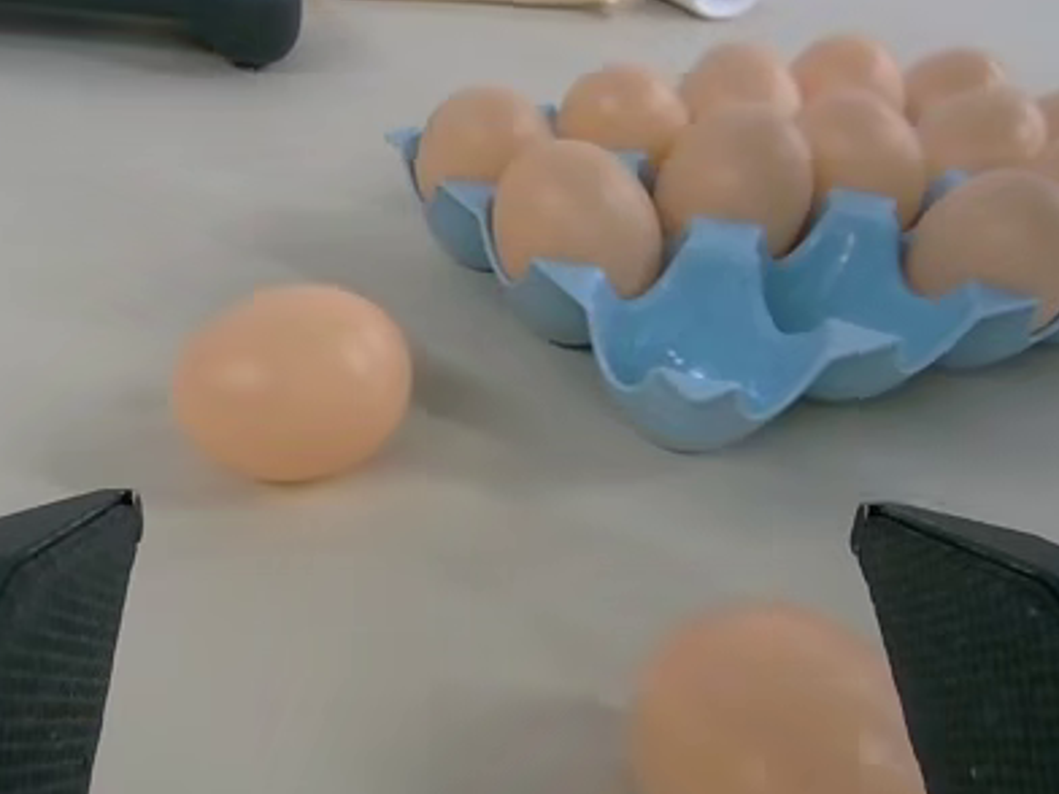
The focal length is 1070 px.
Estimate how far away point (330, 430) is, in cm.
20.5
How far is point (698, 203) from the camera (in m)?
0.265
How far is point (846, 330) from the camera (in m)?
0.226
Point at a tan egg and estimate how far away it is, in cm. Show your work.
Location: (1011, 230)
Opposite edges: (989, 284), (1019, 172)
Size in pixels = sqrt((1019 - 989)**2 + (284 - 172)**2) = 116 px
True size ~ 2.8 cm
Depth = focal length * true size / size in pixels = 1070 * 2.8 / 116 = 25.8 cm
